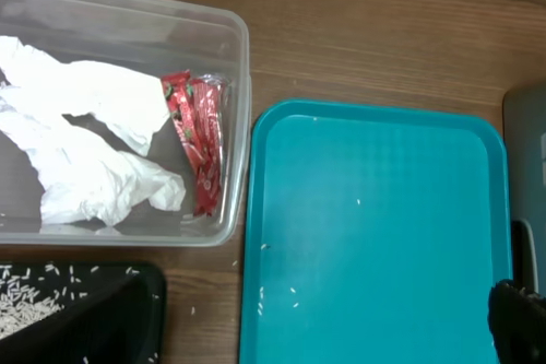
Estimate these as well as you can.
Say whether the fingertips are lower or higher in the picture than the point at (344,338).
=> higher
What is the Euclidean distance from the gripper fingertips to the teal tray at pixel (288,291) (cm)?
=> 28 cm
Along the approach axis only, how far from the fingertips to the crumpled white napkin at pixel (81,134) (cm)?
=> 22 cm
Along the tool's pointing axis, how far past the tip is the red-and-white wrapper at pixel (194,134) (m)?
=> 0.24 m
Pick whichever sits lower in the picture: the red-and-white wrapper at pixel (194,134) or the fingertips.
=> the fingertips
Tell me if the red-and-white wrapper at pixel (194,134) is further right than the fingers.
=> no
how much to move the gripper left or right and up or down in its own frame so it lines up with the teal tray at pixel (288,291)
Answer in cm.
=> 3 cm to the left, 20 cm down
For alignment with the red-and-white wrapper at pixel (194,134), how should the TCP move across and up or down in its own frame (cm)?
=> 12 cm to the left, 5 cm down
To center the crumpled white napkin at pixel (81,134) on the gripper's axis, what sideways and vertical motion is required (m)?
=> 0.21 m to the left, 0.04 m down
